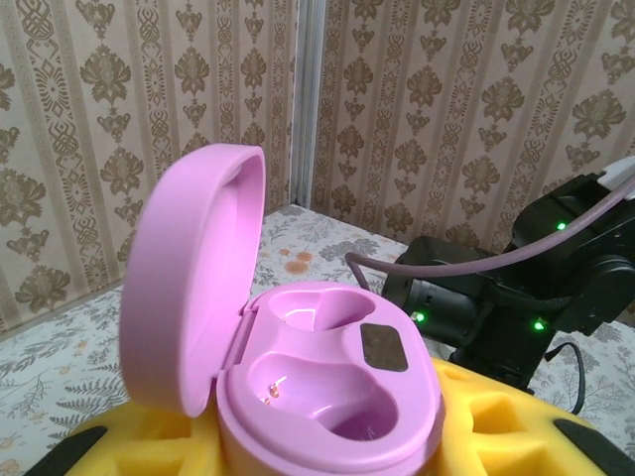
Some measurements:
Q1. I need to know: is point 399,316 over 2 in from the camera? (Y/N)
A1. Y

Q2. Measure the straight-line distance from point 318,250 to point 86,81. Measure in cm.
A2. around 44.4 cm

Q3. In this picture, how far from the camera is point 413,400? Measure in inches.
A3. around 2.5 in

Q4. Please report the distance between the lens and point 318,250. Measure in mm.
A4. around 733 mm

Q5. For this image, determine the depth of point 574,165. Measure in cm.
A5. around 62.3 cm

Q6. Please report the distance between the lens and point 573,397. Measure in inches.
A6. around 18.5 in

